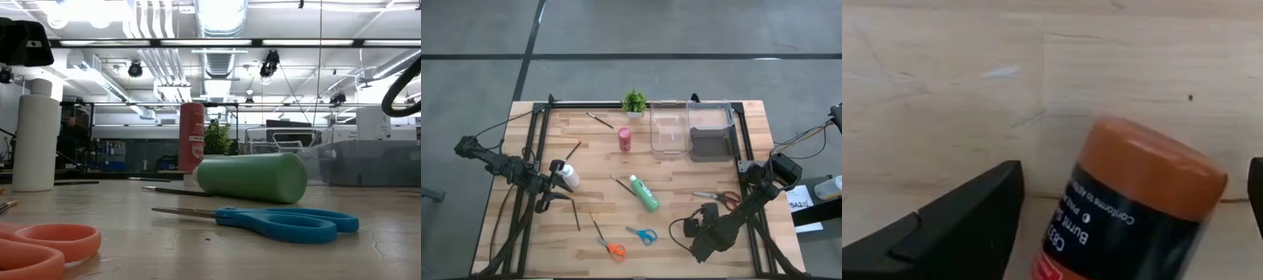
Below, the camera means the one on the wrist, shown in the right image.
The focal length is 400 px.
How far does the brown bottle at (1128, 227) sit from the gripper fingertips, in centimeters? Number only.

2.5

